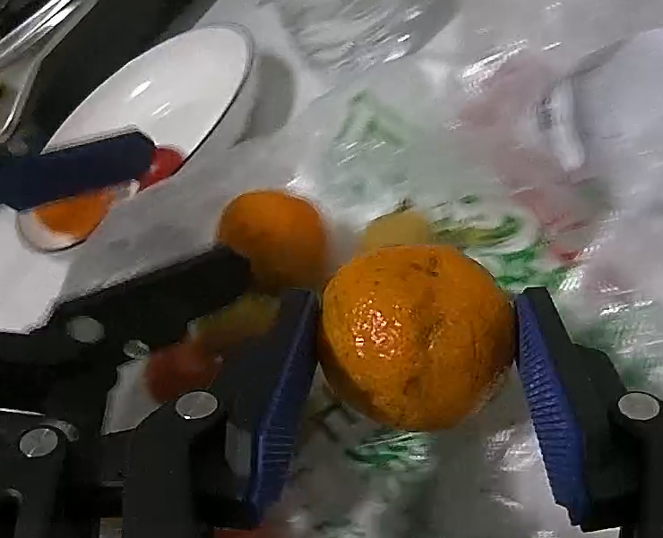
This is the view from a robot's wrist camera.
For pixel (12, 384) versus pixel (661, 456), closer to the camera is pixel (661, 456).
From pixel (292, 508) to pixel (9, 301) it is 24.8 cm.
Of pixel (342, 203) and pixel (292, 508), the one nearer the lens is pixel (292, 508).
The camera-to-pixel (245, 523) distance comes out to 7.4 cm.
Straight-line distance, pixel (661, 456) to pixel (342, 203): 16.3 cm.
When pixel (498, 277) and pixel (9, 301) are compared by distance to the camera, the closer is pixel (498, 277).
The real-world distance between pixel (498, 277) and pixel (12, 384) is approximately 14.2 cm.
